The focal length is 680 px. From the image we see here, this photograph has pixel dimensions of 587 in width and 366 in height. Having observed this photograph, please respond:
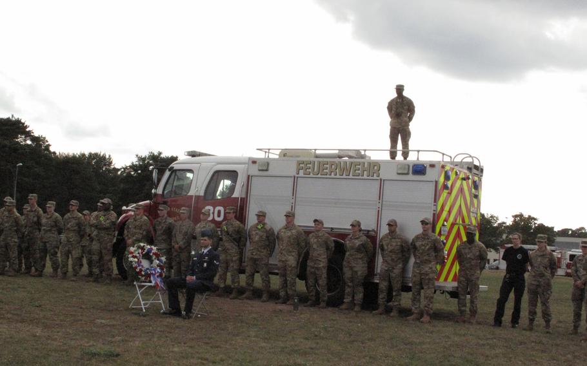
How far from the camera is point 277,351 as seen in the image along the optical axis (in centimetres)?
868

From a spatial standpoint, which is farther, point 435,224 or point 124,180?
point 124,180

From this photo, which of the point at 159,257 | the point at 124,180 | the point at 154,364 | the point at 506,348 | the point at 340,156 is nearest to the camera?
the point at 154,364

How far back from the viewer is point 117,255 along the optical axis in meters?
16.1

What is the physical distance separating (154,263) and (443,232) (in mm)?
5144

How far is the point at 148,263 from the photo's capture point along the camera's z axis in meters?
11.5

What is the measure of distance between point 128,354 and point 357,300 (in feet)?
18.8

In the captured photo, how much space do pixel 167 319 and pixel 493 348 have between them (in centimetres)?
497

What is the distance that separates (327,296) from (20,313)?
573 centimetres

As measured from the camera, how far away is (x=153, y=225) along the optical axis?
15133 millimetres

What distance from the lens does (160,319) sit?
10.7 meters

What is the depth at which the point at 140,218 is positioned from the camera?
1479cm

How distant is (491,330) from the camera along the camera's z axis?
37.5 feet

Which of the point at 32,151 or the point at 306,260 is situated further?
the point at 32,151

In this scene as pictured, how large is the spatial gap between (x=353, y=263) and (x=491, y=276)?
82.6ft

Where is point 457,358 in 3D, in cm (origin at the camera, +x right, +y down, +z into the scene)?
(212, 227, 877)

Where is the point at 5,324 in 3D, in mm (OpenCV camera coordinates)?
(-3982, 1957, 9383)

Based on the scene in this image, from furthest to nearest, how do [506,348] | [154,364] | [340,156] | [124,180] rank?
[124,180] > [340,156] > [506,348] > [154,364]

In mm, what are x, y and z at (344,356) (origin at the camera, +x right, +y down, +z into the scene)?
(644, 2203, 8633)

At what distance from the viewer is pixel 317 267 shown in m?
13.0

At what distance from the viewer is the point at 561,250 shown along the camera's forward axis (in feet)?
174

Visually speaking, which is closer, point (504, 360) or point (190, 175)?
point (504, 360)

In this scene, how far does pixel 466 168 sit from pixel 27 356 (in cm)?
914
